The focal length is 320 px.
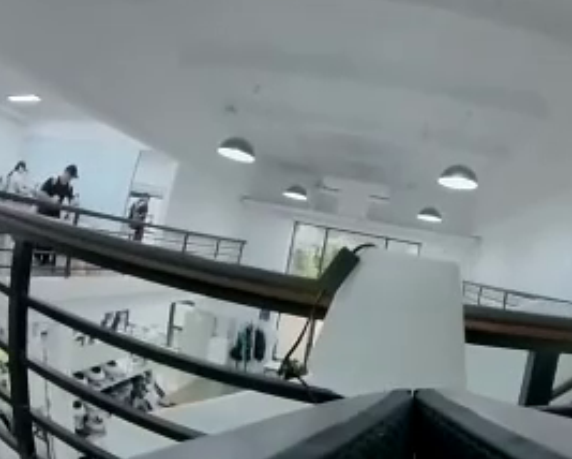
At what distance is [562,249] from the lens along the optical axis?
282.4 cm

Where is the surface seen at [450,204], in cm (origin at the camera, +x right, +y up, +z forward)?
(324.6, 52.2, 586.5)

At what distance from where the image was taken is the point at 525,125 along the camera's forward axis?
11.397ft

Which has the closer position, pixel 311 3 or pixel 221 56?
pixel 311 3

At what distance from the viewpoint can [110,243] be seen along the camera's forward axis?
2.544 feet

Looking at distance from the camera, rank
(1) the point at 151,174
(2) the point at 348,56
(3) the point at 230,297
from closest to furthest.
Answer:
(3) the point at 230,297 < (2) the point at 348,56 < (1) the point at 151,174

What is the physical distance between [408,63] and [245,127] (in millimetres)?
3209

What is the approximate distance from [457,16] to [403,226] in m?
4.593

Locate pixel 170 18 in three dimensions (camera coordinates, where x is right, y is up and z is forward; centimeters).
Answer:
(-159.6, 256.5, 383.8)

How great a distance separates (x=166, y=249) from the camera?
73.4 centimetres

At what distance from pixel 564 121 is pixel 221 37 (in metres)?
4.415

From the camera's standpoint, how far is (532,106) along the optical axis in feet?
10.301

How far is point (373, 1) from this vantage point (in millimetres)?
2767

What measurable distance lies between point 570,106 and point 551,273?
2121 millimetres

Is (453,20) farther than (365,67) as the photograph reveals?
No

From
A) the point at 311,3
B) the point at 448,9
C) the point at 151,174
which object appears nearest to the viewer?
the point at 448,9

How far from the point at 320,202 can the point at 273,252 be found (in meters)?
1.543

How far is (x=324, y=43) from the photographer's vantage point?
3.615m

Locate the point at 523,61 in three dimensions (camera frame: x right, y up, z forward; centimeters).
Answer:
(239.6, 190.4, 259.1)

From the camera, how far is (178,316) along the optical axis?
26.567 feet

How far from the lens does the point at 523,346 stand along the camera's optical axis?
0.480 meters

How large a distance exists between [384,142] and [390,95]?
125.6 cm
